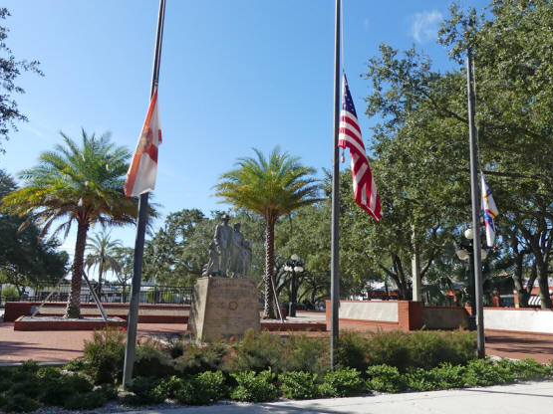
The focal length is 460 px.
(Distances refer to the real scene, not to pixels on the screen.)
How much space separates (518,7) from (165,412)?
672 inches

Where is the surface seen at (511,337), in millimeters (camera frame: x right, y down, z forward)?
(10244, 5711, 20255)

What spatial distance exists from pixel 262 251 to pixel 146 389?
34.0 meters

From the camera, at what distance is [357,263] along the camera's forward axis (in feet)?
91.5

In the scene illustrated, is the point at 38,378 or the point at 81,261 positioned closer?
the point at 38,378

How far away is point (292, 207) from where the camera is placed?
933 inches

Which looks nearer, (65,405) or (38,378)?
(65,405)

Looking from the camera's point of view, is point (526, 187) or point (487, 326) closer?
point (526, 187)

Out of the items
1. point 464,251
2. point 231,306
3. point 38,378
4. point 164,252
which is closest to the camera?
point 38,378

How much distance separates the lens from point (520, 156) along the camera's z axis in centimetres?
1530

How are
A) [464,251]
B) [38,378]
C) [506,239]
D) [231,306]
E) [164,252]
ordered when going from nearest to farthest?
[38,378], [231,306], [464,251], [506,239], [164,252]

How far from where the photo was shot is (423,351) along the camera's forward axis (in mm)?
9371

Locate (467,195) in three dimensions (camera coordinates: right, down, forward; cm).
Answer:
(746, -45, 1811)

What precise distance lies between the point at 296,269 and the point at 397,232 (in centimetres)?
897

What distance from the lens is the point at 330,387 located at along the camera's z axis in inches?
288

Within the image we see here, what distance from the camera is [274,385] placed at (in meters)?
7.59

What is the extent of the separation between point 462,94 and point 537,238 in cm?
1232

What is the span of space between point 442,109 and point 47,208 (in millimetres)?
16084

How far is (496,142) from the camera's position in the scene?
15094 mm

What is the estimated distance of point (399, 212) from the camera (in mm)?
19346

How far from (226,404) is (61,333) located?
1137 centimetres

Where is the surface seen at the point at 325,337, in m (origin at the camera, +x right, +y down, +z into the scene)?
(0.99, 2.65, 9.38)

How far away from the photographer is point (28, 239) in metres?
40.0
